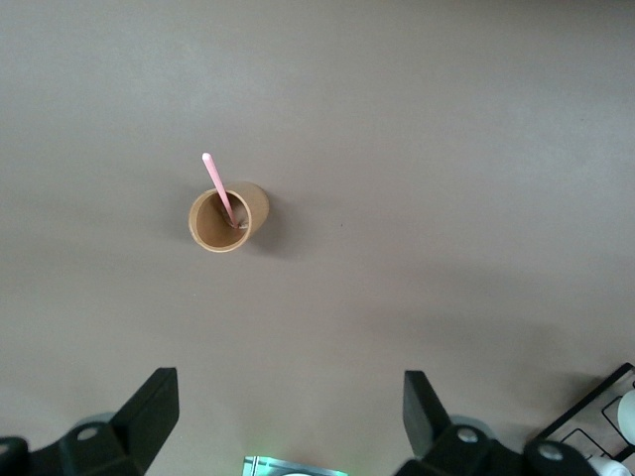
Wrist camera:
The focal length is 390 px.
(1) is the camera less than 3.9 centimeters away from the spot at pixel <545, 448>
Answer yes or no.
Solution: No
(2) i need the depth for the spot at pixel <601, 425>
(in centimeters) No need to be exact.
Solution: That's 66 centimeters.
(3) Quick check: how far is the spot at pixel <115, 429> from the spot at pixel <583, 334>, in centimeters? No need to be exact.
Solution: Roughly 72 centimeters in a straight line.
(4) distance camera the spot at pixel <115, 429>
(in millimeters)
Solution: That's 111 millimeters.
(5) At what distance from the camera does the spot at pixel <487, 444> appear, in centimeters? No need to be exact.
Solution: About 10 centimeters.
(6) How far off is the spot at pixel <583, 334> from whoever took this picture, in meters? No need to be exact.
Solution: Maybe 0.63 meters.
